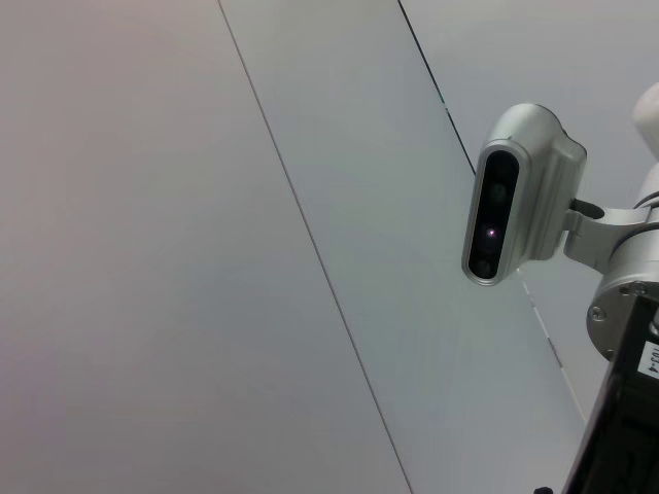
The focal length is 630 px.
In this picture, how far from the camera is the spot at column 243, row 149? Answer in centimeters. Leave out the unit.
57.2

the depth at the spot at column 155, row 111? Answer in centimeters. Leave out the unit.
51.4

How much farther than the spot at column 63, row 378 is the spot at column 48, row 87 from the camera? Answer in centimeters. Leave out the unit.
7.0

Would you say the spot at column 349, row 442 or the spot at column 120, row 415 is farther from the camera?
spot at column 349, row 442

Need depth of the spot at column 247, row 80 from the camera. Answer in centimeters. Leave out the unit.
61.5

How far is the spot at column 247, row 80 to the spot at column 48, row 87? Answer in centimeters. Leave out the unit.
21.0

